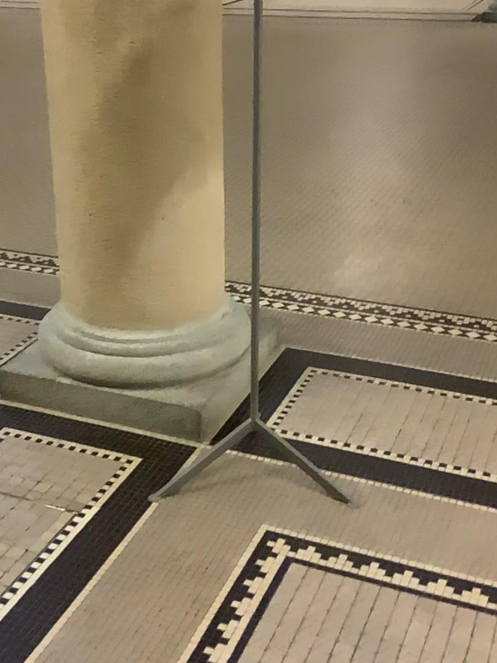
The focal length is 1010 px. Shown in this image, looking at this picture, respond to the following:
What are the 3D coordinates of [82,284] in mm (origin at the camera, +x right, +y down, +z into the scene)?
(-519, -145, 3110)

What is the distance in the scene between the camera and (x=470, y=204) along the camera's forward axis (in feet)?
16.5

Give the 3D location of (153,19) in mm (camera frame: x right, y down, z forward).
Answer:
(-263, -864, 2724)

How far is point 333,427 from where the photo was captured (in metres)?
3.12

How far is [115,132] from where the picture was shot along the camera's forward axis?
9.30 feet

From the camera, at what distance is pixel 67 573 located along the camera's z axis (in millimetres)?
2458

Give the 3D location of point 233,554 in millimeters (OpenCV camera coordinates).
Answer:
(-38, 549, 2532)

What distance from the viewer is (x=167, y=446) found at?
299 centimetres

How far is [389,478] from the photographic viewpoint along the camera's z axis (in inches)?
112

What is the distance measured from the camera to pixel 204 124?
2.94 m

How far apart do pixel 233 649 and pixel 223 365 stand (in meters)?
1.12

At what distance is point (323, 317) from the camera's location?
3.86m

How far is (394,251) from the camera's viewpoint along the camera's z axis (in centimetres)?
450
